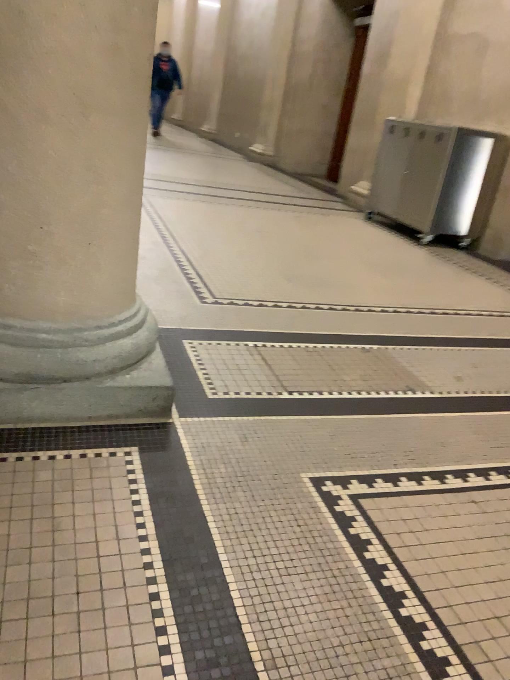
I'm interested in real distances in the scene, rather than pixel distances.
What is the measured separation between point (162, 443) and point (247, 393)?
1.46 feet

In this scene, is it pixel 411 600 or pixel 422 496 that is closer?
pixel 411 600

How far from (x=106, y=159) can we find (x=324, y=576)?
1168mm

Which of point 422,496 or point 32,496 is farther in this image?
point 422,496

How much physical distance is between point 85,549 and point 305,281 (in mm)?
2426

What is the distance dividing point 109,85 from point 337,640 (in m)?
1.37

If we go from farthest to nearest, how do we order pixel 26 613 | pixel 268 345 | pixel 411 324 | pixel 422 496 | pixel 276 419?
pixel 411 324
pixel 268 345
pixel 276 419
pixel 422 496
pixel 26 613

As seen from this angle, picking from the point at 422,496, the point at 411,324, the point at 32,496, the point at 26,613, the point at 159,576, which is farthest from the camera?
the point at 411,324

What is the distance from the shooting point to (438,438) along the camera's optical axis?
1.88 metres

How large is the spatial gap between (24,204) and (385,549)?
48.9 inches

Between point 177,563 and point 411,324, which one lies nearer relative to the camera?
point 177,563

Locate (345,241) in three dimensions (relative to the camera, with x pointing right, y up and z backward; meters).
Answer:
(0.77, 0.76, -4.74)

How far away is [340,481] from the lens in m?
1.56

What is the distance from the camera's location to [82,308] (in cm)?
164

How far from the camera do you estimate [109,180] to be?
1543 millimetres

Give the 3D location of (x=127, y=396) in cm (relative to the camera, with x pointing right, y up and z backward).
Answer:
(-37, -19, -167)

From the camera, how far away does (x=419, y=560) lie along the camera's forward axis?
4.36 ft

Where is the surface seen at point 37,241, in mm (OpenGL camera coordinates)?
(-577, 242, -1505)

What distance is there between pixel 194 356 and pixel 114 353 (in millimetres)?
523

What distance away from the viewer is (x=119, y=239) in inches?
65.2

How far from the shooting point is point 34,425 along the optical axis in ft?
5.24

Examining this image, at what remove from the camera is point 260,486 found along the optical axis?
149 centimetres

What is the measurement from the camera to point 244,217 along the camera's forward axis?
4855mm
